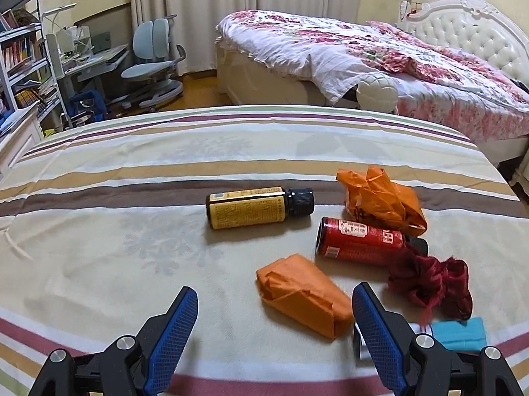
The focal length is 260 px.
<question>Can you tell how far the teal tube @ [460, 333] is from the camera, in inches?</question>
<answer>About 4.5in.</answer>
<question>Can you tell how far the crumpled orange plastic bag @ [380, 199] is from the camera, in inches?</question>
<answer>About 5.7in.</answer>
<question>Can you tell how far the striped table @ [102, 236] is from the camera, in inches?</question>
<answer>About 6.7in.</answer>
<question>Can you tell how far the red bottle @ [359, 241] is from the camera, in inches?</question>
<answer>About 5.6in.</answer>
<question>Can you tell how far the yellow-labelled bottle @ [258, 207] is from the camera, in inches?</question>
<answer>About 6.5in.</answer>
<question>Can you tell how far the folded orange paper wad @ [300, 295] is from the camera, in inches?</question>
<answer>About 4.9in.</answer>
